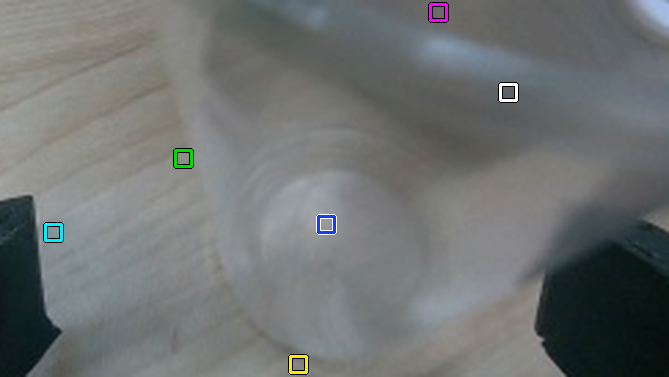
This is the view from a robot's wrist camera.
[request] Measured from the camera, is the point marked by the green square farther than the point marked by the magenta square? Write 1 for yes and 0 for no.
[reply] 0
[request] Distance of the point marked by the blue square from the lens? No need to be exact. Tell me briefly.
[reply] Roughly 11 centimeters.
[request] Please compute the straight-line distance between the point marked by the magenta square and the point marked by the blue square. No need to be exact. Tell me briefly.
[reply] Somewhere around 8 centimeters.
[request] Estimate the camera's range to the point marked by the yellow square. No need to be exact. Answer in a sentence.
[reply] I'd estimate 11 centimeters.
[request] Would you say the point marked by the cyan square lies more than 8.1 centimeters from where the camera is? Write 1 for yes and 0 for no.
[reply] 1
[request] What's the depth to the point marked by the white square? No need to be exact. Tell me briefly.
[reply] Roughly 12 centimeters.
